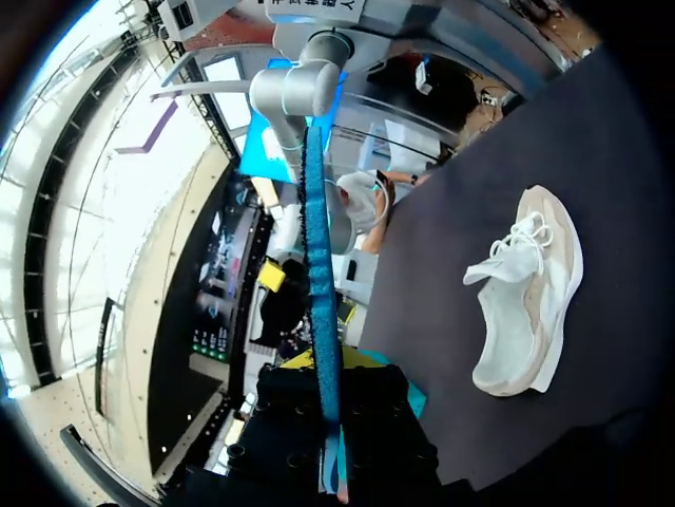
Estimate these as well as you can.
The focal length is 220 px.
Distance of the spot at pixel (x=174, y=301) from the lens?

About 463 cm.

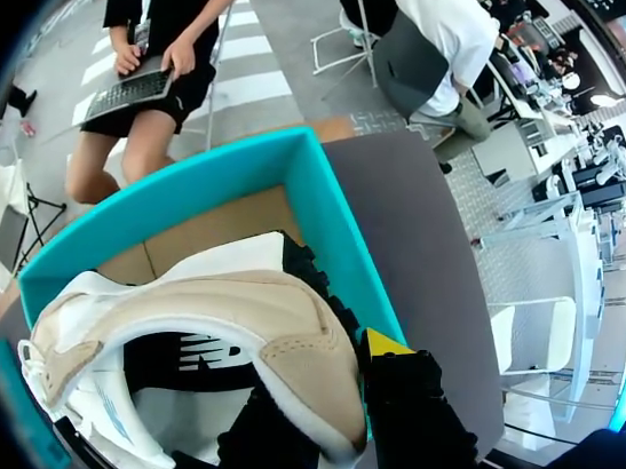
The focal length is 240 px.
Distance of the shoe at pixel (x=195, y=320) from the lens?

About 7 cm.

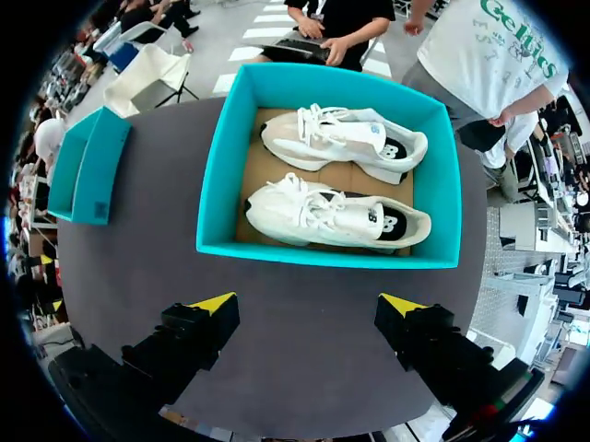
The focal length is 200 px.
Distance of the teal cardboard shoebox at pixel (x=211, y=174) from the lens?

About 21 cm.

